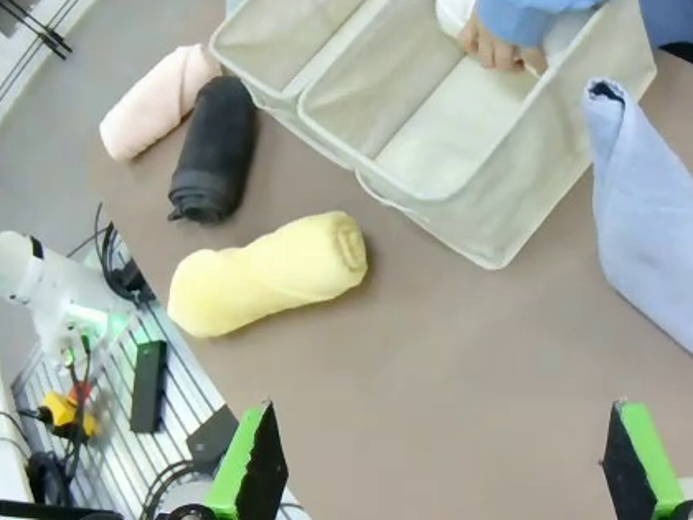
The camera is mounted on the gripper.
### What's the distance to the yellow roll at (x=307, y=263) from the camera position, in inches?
Approx. 22.3 inches.

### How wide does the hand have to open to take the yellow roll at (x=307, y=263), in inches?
Approx. 3.0 inches.

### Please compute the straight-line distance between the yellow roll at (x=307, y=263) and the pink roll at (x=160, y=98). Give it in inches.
Approx. 17.9 inches.

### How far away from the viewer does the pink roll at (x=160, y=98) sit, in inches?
Approx. 32.2 inches.

